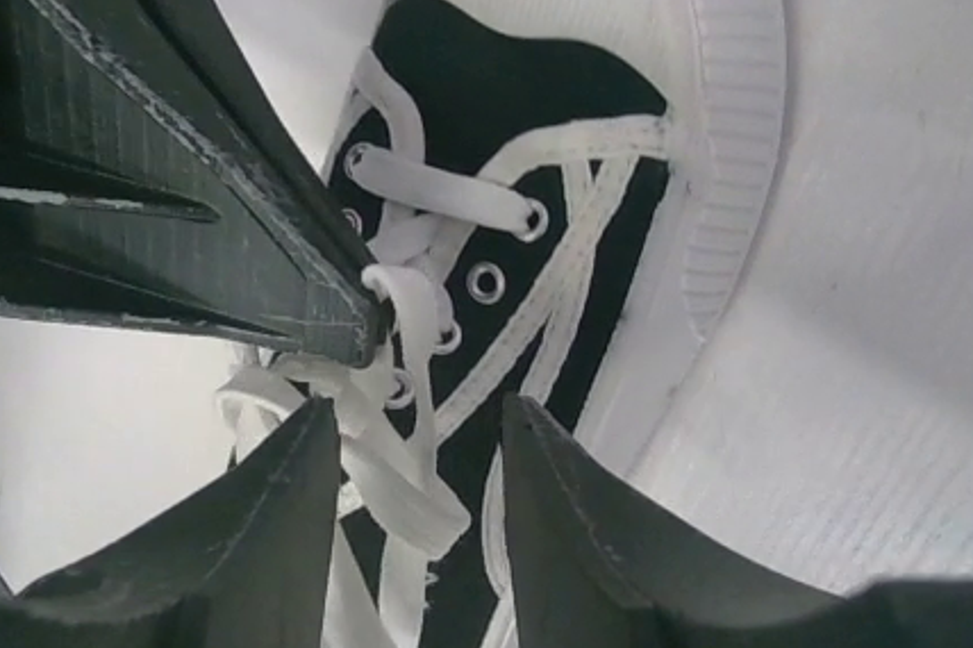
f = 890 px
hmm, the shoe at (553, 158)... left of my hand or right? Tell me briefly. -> My answer: right.
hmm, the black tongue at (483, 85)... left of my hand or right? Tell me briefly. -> My answer: right.
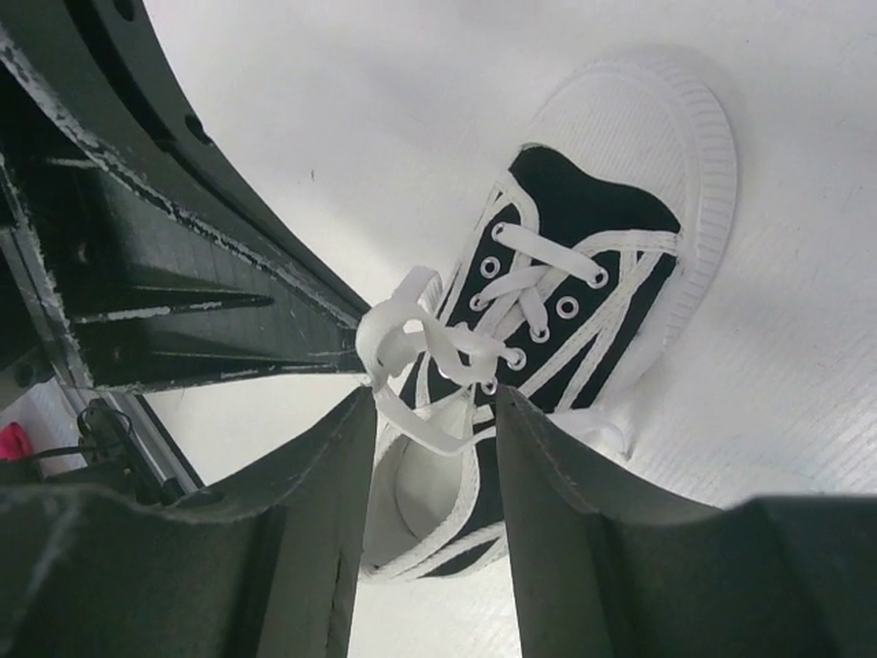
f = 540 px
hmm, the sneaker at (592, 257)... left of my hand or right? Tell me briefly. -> My answer: right.
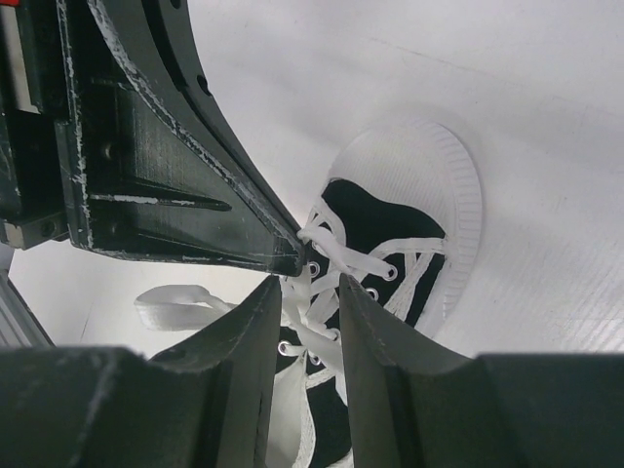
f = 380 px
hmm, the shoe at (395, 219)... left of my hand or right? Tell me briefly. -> My answer: right.
